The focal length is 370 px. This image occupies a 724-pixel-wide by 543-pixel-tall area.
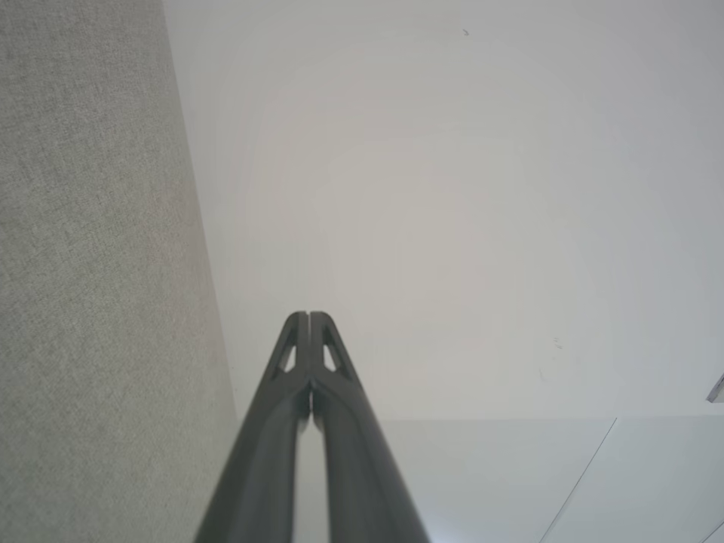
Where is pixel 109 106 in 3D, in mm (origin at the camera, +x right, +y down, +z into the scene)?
(-162, -107, 215)

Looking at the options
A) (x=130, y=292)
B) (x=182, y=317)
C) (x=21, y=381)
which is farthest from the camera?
(x=182, y=317)

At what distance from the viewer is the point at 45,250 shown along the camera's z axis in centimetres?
16.2

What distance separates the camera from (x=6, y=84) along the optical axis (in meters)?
0.136

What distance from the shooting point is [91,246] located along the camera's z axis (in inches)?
7.72

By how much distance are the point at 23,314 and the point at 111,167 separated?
0.356 ft

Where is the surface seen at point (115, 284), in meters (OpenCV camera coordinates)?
(-0.158, 0.009, 0.220)

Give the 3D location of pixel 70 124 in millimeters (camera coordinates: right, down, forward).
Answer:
(-157, -80, 177)

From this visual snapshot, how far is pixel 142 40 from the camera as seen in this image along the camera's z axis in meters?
0.266

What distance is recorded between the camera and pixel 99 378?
20.5 cm

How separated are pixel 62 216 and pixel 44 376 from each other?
82 millimetres

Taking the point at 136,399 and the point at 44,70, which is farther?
the point at 136,399

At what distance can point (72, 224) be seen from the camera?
0.180 m

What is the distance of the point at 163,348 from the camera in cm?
28.7

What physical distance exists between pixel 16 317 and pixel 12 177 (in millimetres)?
63

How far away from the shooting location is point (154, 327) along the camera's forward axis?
10.68 inches

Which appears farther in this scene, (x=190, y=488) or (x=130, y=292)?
(x=190, y=488)

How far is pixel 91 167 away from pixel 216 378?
0.966 ft

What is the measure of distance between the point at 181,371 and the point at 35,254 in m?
0.193

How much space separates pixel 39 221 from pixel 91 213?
40mm

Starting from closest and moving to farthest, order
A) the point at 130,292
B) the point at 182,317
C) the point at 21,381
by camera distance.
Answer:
1. the point at 21,381
2. the point at 130,292
3. the point at 182,317

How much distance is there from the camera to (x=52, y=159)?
16.4 centimetres
